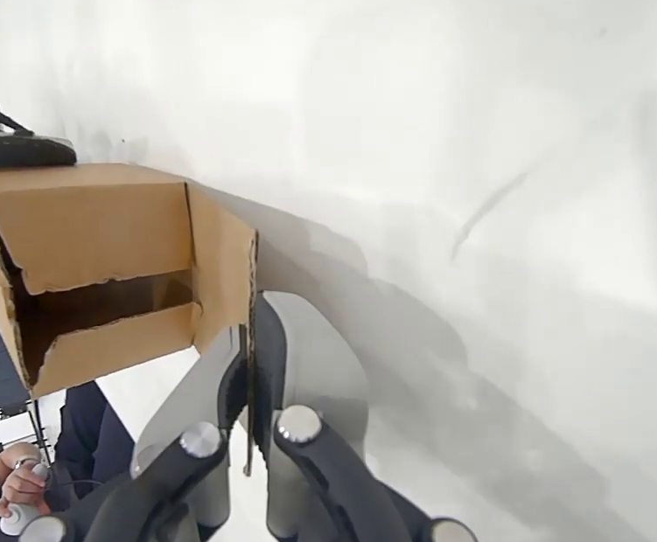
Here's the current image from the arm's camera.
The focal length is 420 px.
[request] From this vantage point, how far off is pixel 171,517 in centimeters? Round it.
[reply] 7
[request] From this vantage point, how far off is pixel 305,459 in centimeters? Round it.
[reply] 7
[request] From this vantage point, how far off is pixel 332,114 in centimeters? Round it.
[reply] 12
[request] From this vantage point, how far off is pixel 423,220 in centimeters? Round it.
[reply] 10
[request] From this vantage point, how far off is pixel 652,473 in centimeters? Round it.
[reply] 8
